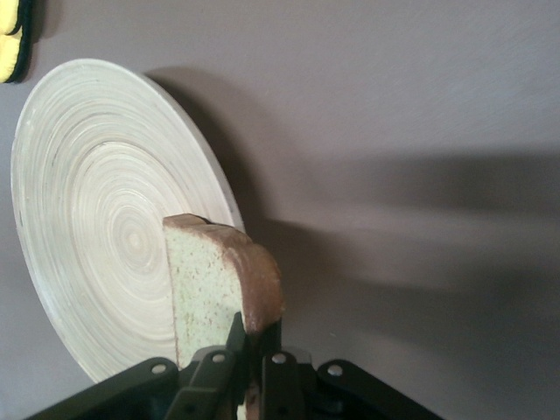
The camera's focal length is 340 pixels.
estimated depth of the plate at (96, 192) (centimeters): 32.2
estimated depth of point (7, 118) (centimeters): 40.6
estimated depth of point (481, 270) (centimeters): 18.2
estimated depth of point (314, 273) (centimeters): 23.5
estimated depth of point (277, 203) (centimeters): 23.8
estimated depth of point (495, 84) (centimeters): 16.2
